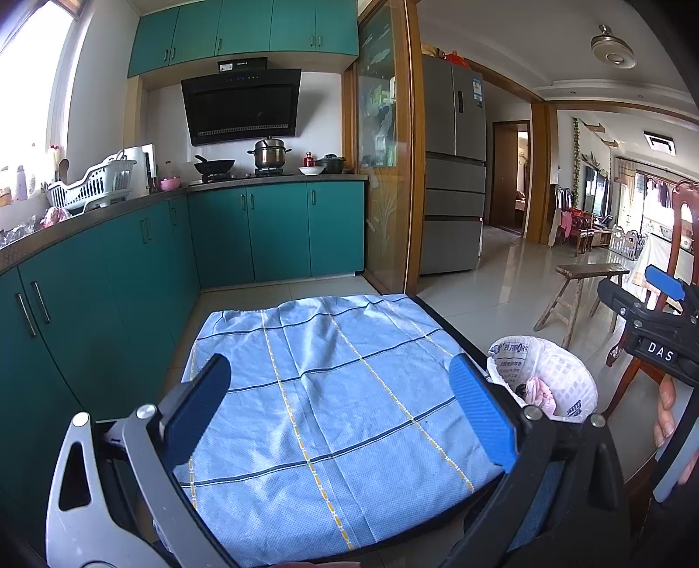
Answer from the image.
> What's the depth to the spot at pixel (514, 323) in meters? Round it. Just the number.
1.4
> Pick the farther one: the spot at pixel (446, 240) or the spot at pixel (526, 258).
spot at pixel (526, 258)
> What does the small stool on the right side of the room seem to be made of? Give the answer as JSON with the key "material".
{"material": "wood"}
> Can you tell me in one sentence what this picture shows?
A wide view of a home kitchen with teal cabinets, a table covered by a blue cloth with a grid of lines, a grey fridge and a tiled area leading to other rooms, with gripper jaws in the foreground.
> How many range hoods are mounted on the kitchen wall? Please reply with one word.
One
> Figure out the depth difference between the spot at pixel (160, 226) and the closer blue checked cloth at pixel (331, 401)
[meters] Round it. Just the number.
0.7
